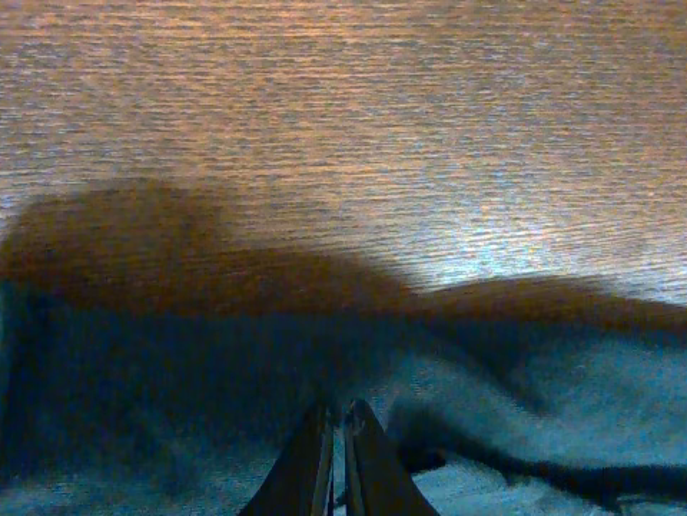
Operator: For this image, is the camera closer to the spot at pixel (65, 294) or not, when compared with the spot at pixel (673, 410)?
Robot: Yes.
Operator: Is the distance from the camera to the spot at pixel (567, 308) greater than the distance to the spot at pixel (262, 245)?
Robot: Yes.
Operator: What depth would a depth sensor at the camera report for the spot at pixel (617, 208)?
Robot: 130 millimetres.
Operator: How far into the scene is the spot at pixel (619, 148), counting from the camera?
Robot: 123 millimetres.
